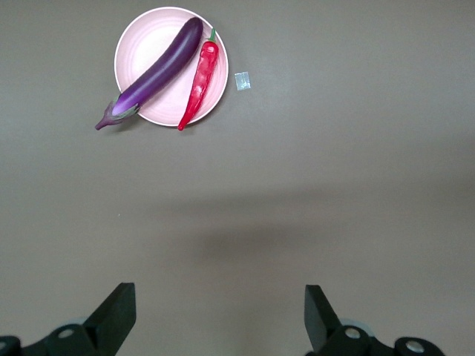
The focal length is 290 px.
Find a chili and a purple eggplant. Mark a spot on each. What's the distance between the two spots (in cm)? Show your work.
Chili: pixel (210, 50), depth ≈ 48.2 cm
Purple eggplant: pixel (177, 55), depth ≈ 47.3 cm
Offset across the image ≈ 5.6 cm
Depth offset = 48.2 - 47.3 = 0.9 cm
Straight-line distance = sqrt(offset across the image^2 + depth offset^2) = sqrt(5.6^2 + 0.9^2) = 5.7 cm
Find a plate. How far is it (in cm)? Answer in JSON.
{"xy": [149, 35], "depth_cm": 50.4}
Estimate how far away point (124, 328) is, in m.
0.136
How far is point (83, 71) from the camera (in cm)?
52.2
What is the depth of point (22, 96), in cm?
53.1
